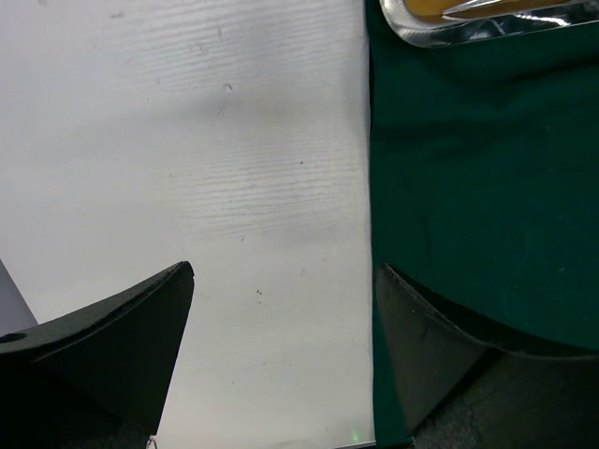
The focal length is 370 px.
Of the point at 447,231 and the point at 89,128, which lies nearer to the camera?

the point at 89,128

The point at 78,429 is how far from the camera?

approximately 7.3 cm

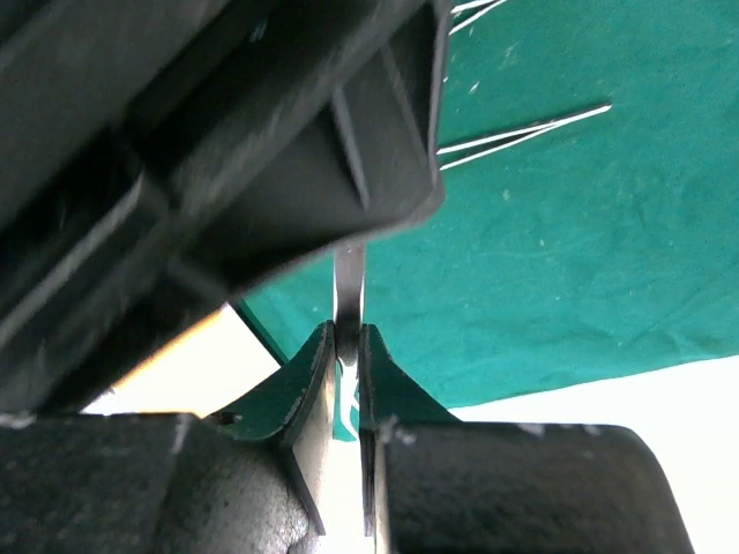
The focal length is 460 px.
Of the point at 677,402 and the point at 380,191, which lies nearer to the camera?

the point at 380,191

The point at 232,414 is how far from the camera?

approximately 7.5 cm

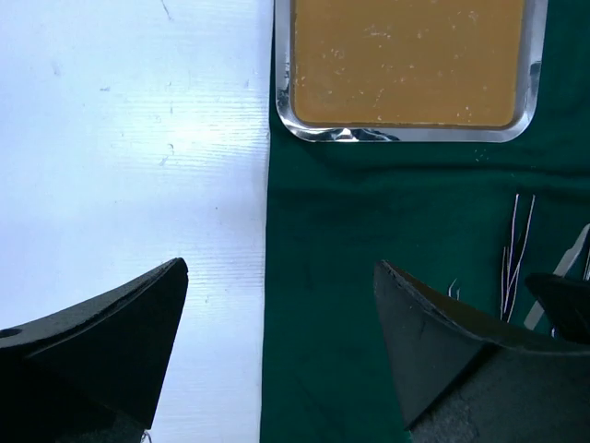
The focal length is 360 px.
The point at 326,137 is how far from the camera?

approximately 33.6 cm

